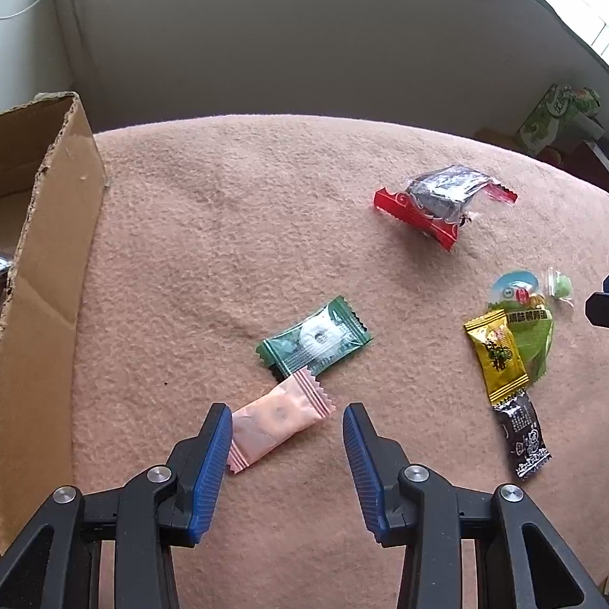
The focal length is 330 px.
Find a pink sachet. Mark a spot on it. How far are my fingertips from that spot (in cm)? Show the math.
Where the fingertips would meet: at (287, 413), depth ≈ 13.1 cm
Pink sachet: at (298, 402), depth ≈ 12.9 cm
Ahead = object depth - fingertip depth = 12.9 - 13.1 = -0.2 cm
Right of the fingertips ≈ 0.4 cm
Down from the fingertips ≈ -0.5 cm
Distance = √(ahead² + right² + down²) = √((-0.2)² + 0.4² + (-0.5)²) = 0.7 cm
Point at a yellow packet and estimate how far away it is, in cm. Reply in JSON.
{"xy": [505, 376], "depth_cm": 14.4}
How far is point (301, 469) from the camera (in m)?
0.12
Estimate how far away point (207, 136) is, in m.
0.17
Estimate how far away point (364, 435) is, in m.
0.10
